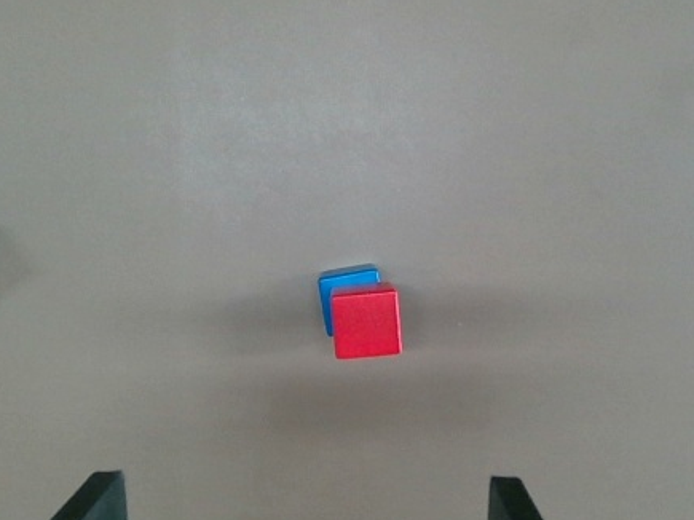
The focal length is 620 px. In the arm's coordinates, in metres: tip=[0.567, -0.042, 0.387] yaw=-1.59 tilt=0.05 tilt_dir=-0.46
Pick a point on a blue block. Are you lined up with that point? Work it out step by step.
Blue block: pixel (351, 276)
Where the gripper would land: (328, 306)
Error right in the image ≈ 0.020 m
Error up in the image ≈ 0.023 m
Image right, in the arm's axes = (cos(yaw), sin(yaw)) = (cos(-1.59), sin(-1.59)) = (-0.019, -1.000)
Image up, in the arm's axes = (-sin(yaw), cos(yaw)) = (1.000, -0.019)
Move = error right × image right + error up × image up = 0.020 × (-0.019, -1.000) + 0.023 × (1.000, -0.019) = (0.023, -0.020) m
Target = tip + move = (0.567, -0.042) + (0.023, -0.020) = (0.590, -0.062) m
Length of the move = √(0.023² + (-0.020)²) = 0.030 m
Lined up (within 0.02 m)? 0.030 ≥ 0.02, so no
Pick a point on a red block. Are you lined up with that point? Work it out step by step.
Red block: pixel (366, 310)
Where the gripper would land: (328, 306)
Error right in the image ≈ 0.029 m
Error up in the image ≈ 0.005 m
Image right, in the arm's axes = (cos(yaw), sin(yaw)) = (cos(-1.59), sin(-1.59)) = (-0.019, -1.000)
Image up, in the arm's axes = (-sin(yaw), cos(yaw)) = (1.000, -0.019)
Move = error right × image right + error up × image up = 0.029 × (-0.019, -1.000) + 0.005 × (1.000, -0.019) = (0.004, -0.029) m
Target = tip + move = (0.567, -0.042) + (0.004, -0.029) = (0.571, -0.071) m
Length of the move = √(0.004² + (-0.029)²) = 0.029 m
Lined up (within 0.02 m)? 0.029 ≥ 0.02, so no
